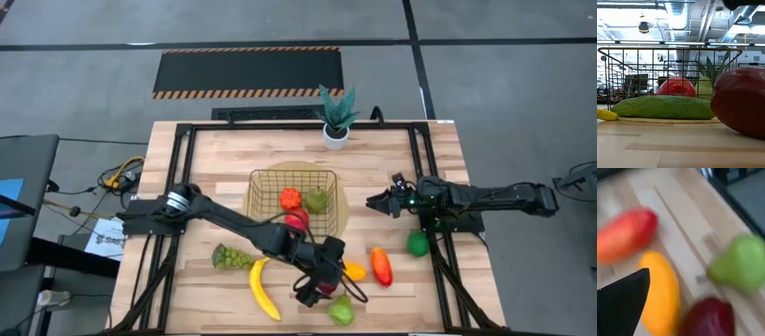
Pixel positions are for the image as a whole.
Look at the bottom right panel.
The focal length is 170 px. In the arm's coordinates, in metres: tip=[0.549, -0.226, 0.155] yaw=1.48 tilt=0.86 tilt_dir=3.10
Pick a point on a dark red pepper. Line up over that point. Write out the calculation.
Dark red pepper: pixel (706, 318)
Going straight down, the gripper lands at: (710, 304)
Offset right in the picture ≈ -0.006 m
Offset up in the picture ≈ -0.017 m
Picture right, in the arm's axes = (cos(yaw), sin(yaw)) = (cos(1.48), sin(1.48)) = (0.091, 0.996)
Picture up, in the arm's axes = (-sin(yaw), cos(yaw)) = (-0.996, 0.091)
Move = offset right * picture right + offset up * picture up = -0.006 * (0.091, 0.996) + (-0.017) * (-0.996, 0.091) = (0.016, -0.008) m
Goal = tip + move = (0.549, -0.226) + (0.016, -0.008) = (0.565, -0.234) m
Distance to move = sqrt(0.016^2 + (-0.008)^2) = 0.018 m
Lined up before moving (within 0.02 m)? 0.018 < 0.02, so yes
